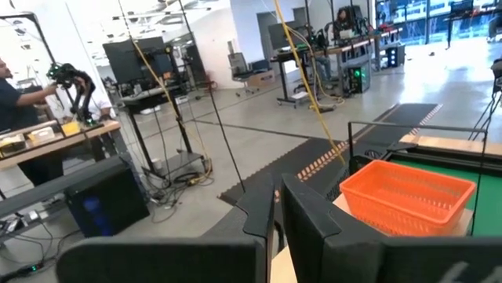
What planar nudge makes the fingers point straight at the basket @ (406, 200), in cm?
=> right by 25.4 / down by 18.4
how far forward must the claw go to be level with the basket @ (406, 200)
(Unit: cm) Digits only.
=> 28.0
